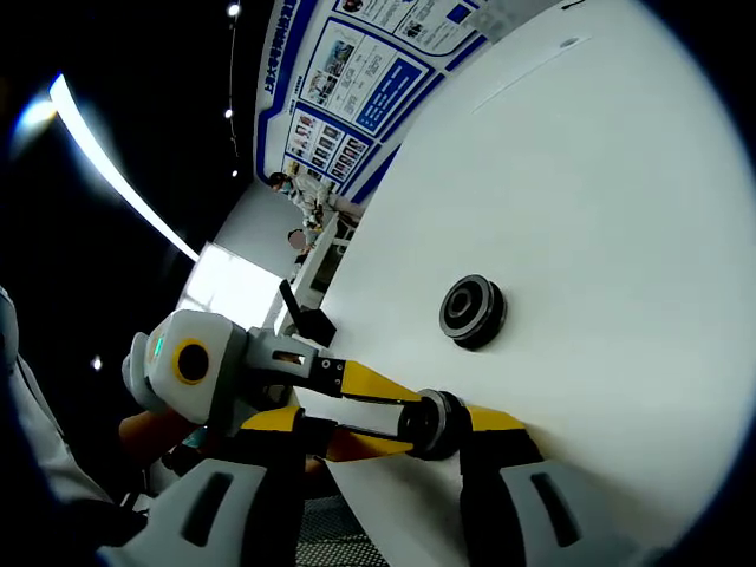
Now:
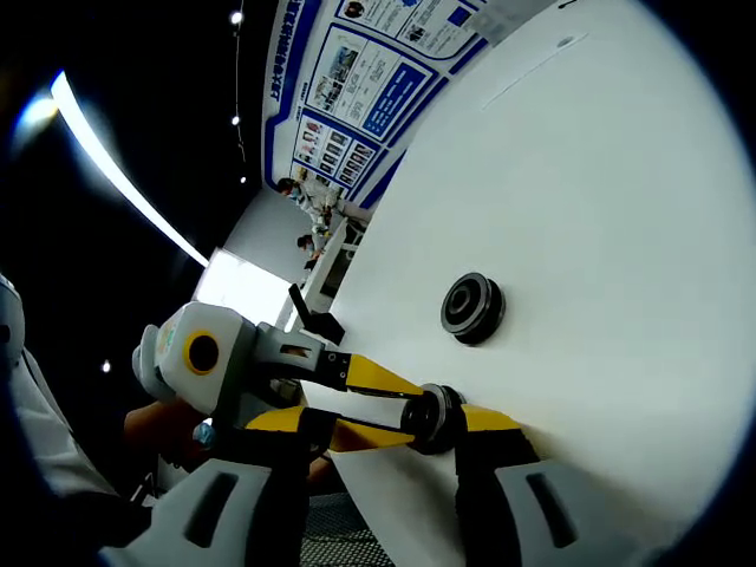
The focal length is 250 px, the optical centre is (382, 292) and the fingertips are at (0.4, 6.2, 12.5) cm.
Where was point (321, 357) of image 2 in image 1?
[315, 363]
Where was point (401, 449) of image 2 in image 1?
[398, 457]
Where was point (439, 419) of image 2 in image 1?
[439, 426]
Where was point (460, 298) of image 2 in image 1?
[460, 301]
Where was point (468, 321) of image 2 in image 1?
[469, 326]
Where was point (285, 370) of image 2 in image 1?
[277, 377]
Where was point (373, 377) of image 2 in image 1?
[369, 384]
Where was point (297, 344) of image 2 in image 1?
[289, 350]
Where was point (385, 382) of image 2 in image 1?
[381, 389]
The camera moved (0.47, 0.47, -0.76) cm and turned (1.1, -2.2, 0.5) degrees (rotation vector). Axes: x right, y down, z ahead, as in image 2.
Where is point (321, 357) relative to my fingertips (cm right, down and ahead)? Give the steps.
Match in image 1: (315, 363)
Lens distortion: too large to triangulate
Estimated depth ≈ 15.3 cm
Right of the camera ≈ -3.9 cm
Down from the camera ≈ 4.2 cm
Offset = (right, down, depth) − fingertips = (-3.9, 4.2, 15.3) − (0.4, 6.2, 12.5) = (-4.3, -2.0, 2.8) cm
Would the fingertips close on that exact spot? no
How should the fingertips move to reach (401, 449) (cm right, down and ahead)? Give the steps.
Match in image 1: (398, 457)
Lens distortion: too large to triangulate
Estimated depth ≈ 15.4 cm
Right of the camera ≈ 1.3 cm
Down from the camera ≈ 11.3 cm
Offset = (right, down, depth) − fingertips = (1.3, 11.3, 15.4) − (0.4, 6.2, 12.5) = (0.9, 5.1, 2.9) cm
Would the fingertips close on that exact spot? no
